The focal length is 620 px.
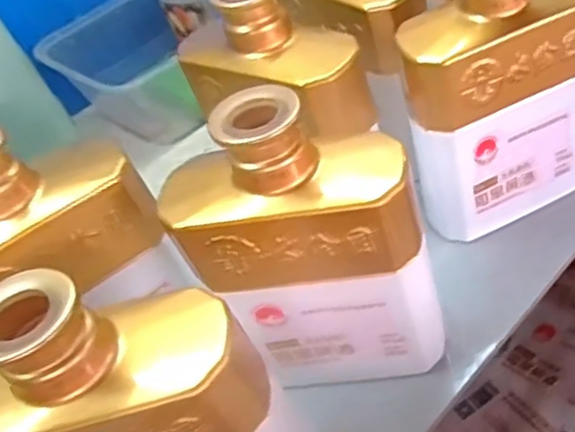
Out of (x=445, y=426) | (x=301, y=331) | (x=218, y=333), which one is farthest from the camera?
(x=445, y=426)

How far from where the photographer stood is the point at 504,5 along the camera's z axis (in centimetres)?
32.9

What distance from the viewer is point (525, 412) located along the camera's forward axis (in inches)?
16.67

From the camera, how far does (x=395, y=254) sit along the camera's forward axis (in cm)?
28.3

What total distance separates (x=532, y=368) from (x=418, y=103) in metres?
0.234

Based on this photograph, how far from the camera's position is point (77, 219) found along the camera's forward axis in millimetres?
325

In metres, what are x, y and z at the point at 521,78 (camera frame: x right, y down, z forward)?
(0.130, -0.076, 0.341)

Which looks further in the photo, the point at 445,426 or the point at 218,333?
the point at 445,426

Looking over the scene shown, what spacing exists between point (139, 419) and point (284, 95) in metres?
0.140

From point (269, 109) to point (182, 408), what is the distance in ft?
0.408

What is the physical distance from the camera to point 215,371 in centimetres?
22.7

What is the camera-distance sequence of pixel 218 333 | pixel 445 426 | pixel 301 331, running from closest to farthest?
pixel 218 333 → pixel 301 331 → pixel 445 426

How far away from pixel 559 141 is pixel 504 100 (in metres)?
0.062

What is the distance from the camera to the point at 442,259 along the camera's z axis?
40.9 cm

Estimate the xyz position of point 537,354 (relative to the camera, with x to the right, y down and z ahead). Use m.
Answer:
(0.198, 0.109, 0.457)

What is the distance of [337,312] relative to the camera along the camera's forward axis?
31.1 centimetres

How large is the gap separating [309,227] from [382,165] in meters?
0.041

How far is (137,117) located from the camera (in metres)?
0.605

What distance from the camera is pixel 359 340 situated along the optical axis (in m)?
0.329

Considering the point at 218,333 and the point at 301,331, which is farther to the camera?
the point at 301,331

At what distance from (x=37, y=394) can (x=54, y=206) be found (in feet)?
0.384

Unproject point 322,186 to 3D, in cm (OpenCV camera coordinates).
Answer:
(1.7, -1.2, 27.6)
